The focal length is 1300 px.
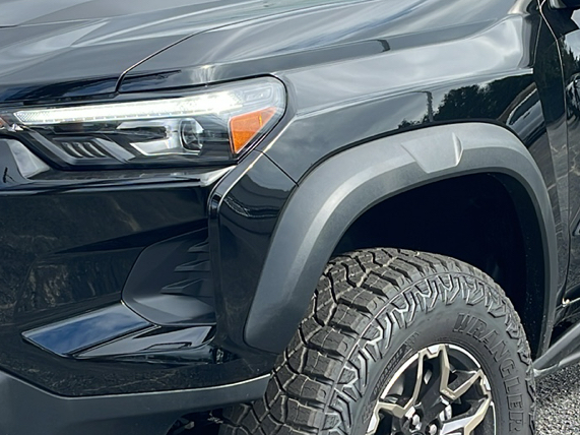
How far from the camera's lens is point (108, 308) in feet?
7.97

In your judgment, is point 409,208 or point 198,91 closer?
point 198,91

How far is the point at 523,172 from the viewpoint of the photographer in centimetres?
296

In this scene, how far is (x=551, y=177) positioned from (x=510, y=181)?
0.51 feet

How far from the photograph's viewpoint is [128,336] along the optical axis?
242 centimetres

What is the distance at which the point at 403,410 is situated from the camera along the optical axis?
2769mm

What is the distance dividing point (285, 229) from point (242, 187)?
119 mm

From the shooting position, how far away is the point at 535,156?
120 inches

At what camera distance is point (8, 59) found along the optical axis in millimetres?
2572

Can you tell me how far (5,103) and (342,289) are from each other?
76 centimetres

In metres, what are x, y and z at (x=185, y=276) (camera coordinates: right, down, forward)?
(-0.19, 0.11, 2.43)

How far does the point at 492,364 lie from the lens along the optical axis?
2.92 metres

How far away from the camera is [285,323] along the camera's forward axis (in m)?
2.48

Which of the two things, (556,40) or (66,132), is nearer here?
(66,132)

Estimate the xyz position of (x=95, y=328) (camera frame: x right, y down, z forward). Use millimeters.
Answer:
(-357, 205, 2420)

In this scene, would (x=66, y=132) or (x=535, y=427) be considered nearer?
(x=66, y=132)

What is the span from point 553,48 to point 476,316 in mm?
738

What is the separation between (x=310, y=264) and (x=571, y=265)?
1.04 m

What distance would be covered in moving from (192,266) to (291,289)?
191mm

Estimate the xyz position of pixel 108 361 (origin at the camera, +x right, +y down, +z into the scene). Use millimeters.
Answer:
(-336, 266, 2426)

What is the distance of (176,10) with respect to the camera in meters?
2.89
